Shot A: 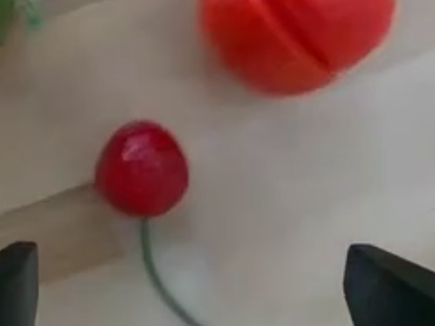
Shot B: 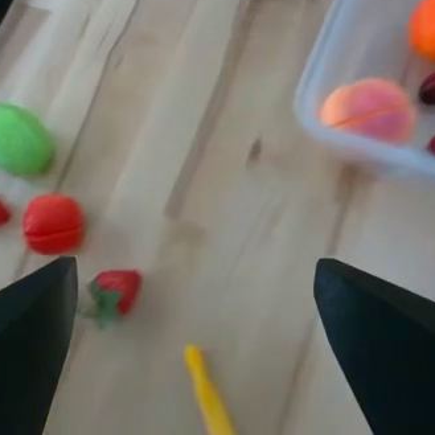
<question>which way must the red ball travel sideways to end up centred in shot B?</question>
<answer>right</answer>
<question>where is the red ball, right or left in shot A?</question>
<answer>left</answer>
